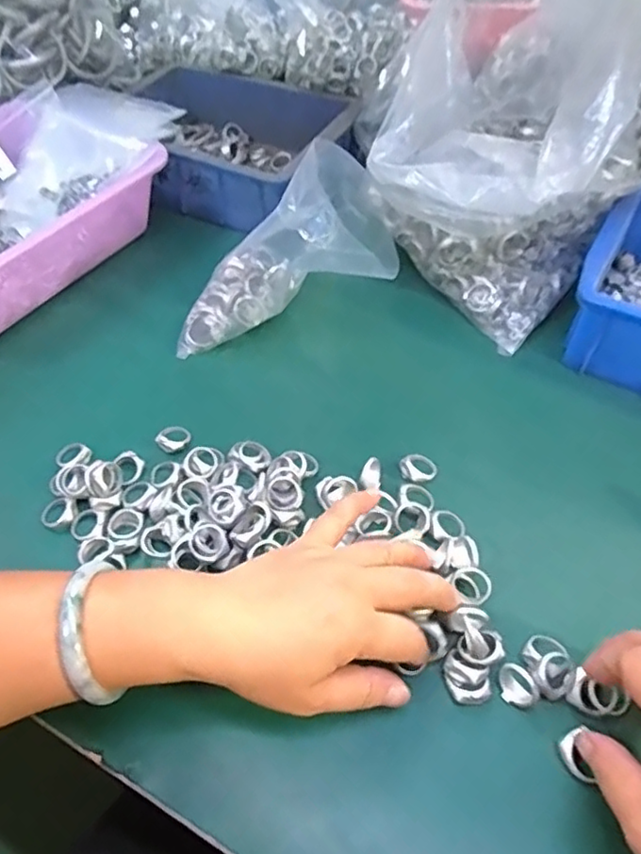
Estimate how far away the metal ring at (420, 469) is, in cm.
41.8
